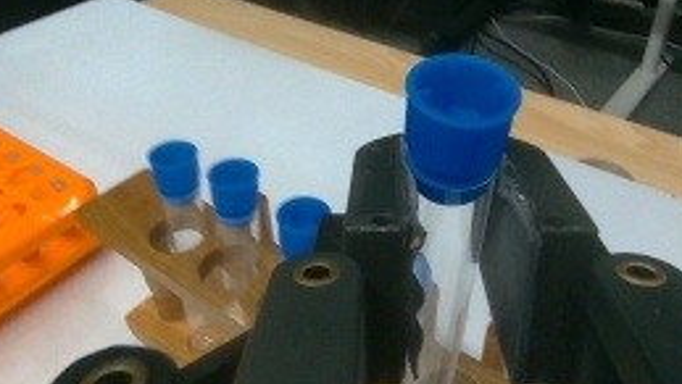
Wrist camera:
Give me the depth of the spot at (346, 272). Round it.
3 inches

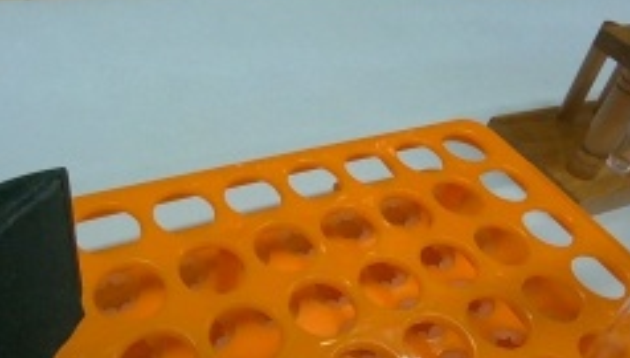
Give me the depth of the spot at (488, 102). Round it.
14 inches

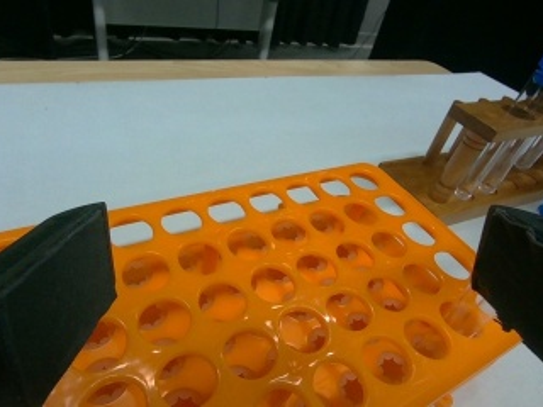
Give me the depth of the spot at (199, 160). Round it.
11 inches

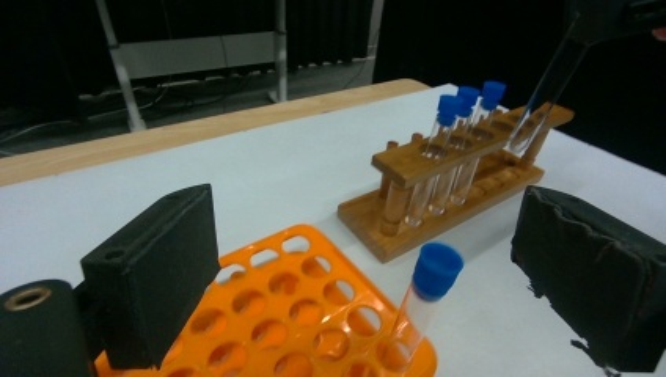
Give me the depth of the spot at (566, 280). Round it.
3 inches

